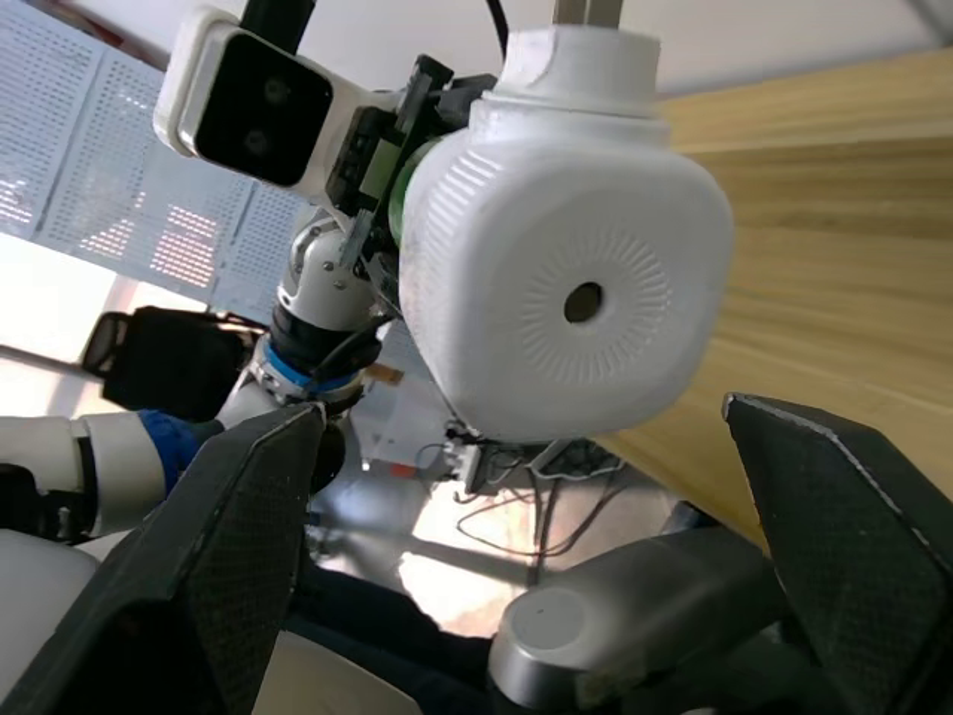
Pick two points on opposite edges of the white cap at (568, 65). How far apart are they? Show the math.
Actual size ≈ 2.3 cm
Edges: (507, 58), (656, 77)
Size in pixels = sqrt((656 - 507)^2 + (77 - 58)^2) = 150 px
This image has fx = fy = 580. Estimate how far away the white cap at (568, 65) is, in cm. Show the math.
Depth = focal length * actual size / size in pixels = 580 * 2.3 / 150 = 8.9 cm
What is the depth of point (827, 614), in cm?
7.5
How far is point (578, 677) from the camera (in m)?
0.38
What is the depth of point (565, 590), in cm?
44.4
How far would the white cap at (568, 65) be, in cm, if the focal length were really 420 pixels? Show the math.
Depth = focal length * actual size / size in pixels = 420 * 2.3 / 150 = 6.4 cm
